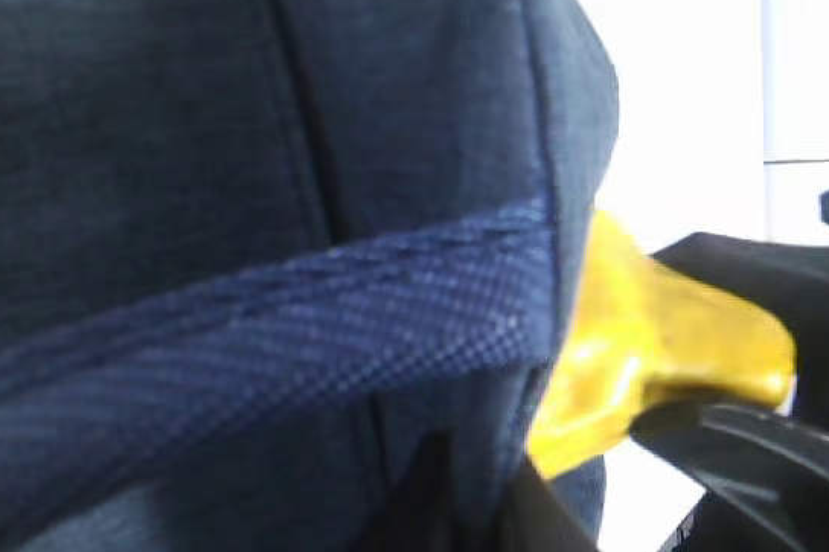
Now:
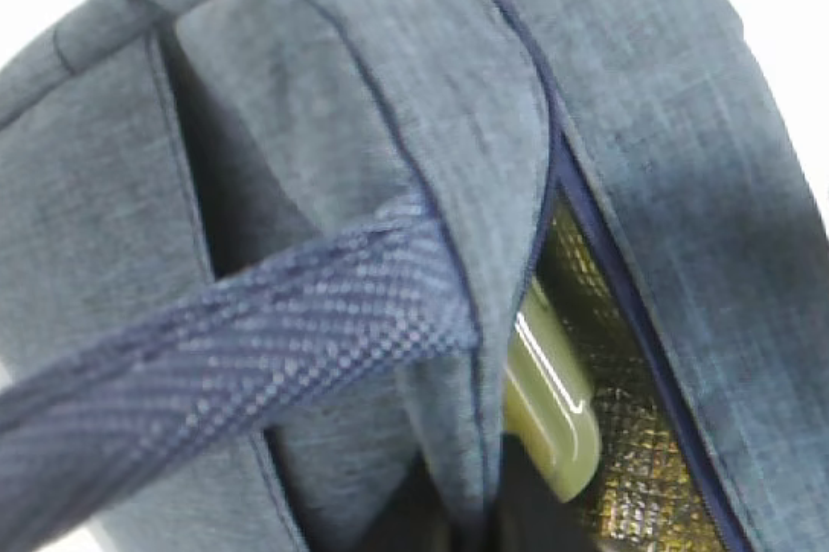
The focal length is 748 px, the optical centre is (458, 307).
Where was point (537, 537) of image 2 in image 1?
on the gripper
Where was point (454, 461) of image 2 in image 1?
moved
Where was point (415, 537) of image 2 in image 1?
on the gripper
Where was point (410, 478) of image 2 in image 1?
on the gripper
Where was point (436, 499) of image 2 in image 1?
on the gripper
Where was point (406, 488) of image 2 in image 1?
on the gripper
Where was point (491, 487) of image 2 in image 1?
on the gripper
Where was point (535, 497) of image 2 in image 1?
on the gripper
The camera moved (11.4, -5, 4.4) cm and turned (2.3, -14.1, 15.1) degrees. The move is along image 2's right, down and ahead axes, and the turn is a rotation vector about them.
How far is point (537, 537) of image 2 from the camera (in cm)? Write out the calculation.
Same point in image 1: it moves with the camera, so can't triangulate
Depth ≈ 8.7 cm
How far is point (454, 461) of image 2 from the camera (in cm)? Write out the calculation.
Same point in image 1: it moved, so can't triangulate
Depth ≈ 9.4 cm
